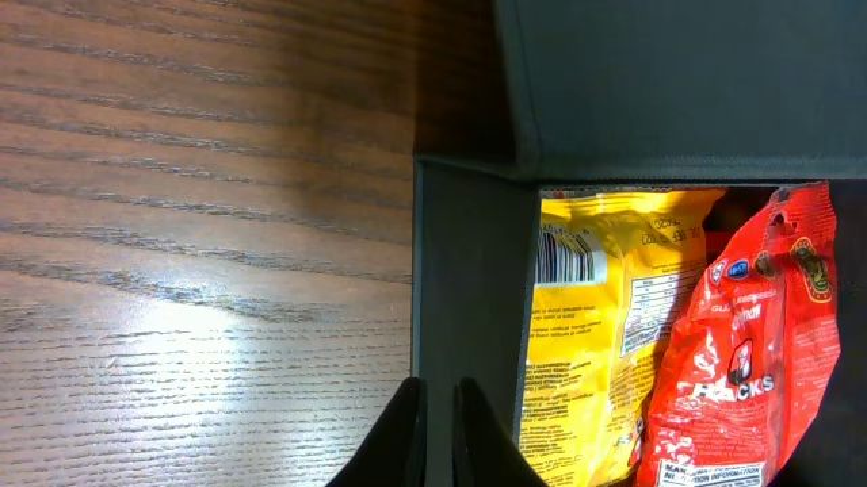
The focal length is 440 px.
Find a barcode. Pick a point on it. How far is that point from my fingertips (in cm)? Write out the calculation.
Where the fingertips would meet: at (432, 399), depth ~ 9.5 cm
Barcode: at (564, 257), depth ~ 13.8 cm
Ahead = object depth - fingertip depth = 13.8 - 9.5 = 4.3 cm
Right of the fingertips ~ 4.1 cm
Down from the fingertips ~ -2.9 cm
Total distance = sqrt(ahead**2 + right**2 + down**2) = sqrt(4.3**2 + 4.1**2 + (-2.9)**2) = 6.6 cm
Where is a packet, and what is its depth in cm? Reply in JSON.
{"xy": [753, 349], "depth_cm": 15.8}
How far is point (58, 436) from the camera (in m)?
0.148
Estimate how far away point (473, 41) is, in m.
0.155
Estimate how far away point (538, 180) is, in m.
0.087
